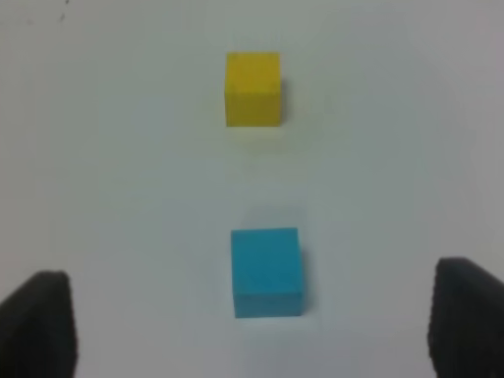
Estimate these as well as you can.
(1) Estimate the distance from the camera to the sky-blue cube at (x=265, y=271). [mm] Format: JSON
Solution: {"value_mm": 341}
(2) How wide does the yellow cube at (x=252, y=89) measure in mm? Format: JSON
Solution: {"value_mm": 40}
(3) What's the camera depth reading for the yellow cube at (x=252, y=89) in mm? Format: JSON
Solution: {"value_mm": 426}
